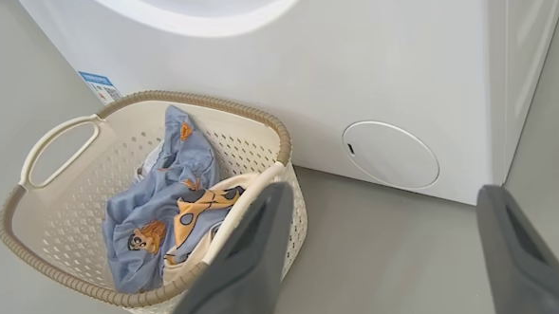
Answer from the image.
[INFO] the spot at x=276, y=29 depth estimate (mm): 403
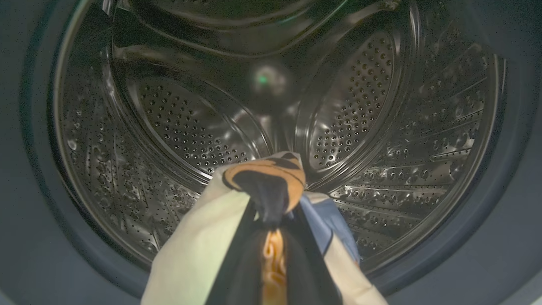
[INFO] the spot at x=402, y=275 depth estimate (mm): 203
